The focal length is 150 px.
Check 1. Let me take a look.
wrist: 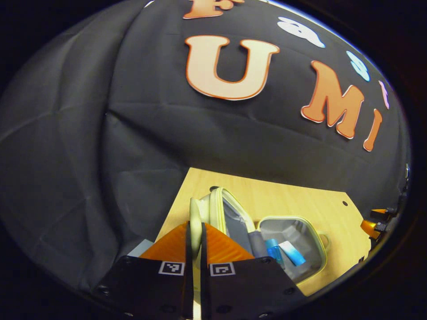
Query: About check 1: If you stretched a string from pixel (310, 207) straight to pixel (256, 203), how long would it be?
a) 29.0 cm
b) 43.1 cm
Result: a)
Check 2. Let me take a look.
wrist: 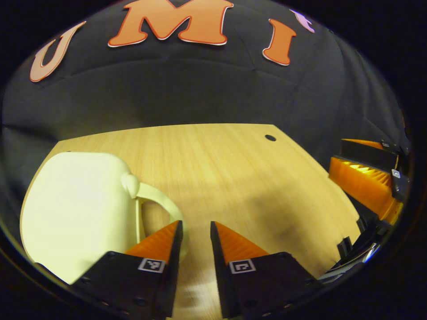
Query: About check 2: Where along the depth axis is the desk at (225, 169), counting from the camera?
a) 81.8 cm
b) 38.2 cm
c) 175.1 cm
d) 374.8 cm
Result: b)
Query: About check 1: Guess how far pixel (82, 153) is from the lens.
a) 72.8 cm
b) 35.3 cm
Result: b)
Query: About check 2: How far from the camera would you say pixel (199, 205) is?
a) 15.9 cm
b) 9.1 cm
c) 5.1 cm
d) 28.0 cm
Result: d)
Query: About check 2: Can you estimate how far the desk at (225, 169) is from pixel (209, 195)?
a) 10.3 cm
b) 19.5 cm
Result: a)
